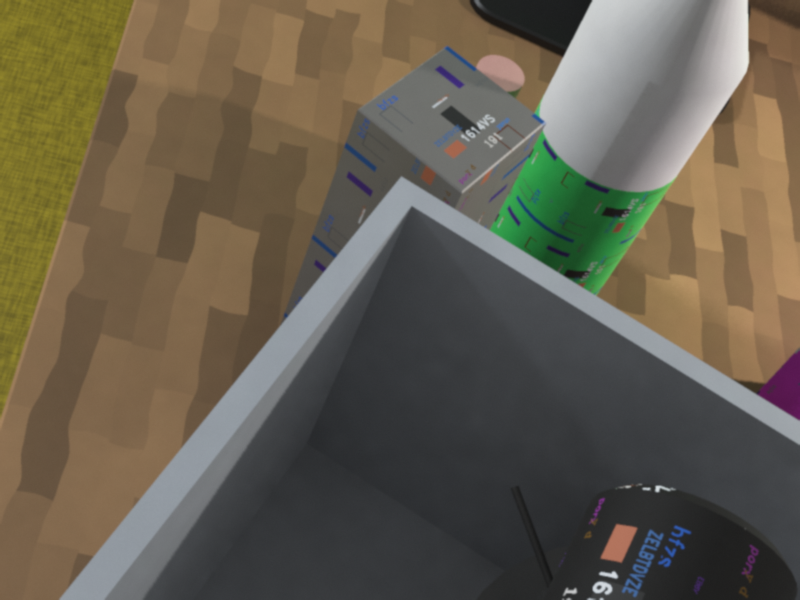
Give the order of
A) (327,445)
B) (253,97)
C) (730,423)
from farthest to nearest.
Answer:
1. (253,97)
2. (327,445)
3. (730,423)

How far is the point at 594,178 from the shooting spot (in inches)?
28.31

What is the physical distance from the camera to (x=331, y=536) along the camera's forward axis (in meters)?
0.724

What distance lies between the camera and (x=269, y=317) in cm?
80.1

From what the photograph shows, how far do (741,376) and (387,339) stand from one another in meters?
0.324

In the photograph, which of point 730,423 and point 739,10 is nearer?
point 730,423

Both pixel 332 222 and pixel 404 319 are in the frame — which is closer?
pixel 404 319

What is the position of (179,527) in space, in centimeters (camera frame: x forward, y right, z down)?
(50.4, -8.4, 8.7)

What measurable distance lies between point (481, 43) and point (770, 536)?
1.655 ft

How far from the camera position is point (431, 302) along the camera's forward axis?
24.46 inches

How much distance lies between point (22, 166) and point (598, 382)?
1.187m

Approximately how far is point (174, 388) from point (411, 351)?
0.559 ft

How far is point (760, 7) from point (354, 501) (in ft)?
2.056

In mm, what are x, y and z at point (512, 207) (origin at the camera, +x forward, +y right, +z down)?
(774, 66, -54)

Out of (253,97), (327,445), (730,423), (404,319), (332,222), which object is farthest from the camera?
(253,97)

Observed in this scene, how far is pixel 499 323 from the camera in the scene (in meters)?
0.608

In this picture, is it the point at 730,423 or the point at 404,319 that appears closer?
the point at 730,423

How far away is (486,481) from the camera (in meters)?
0.694

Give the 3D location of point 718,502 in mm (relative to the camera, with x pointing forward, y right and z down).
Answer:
(616, 149, 95)

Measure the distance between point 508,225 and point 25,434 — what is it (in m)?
0.299

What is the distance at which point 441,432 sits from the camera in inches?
26.95

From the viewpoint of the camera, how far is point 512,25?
3.313 ft

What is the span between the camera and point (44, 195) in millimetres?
1614
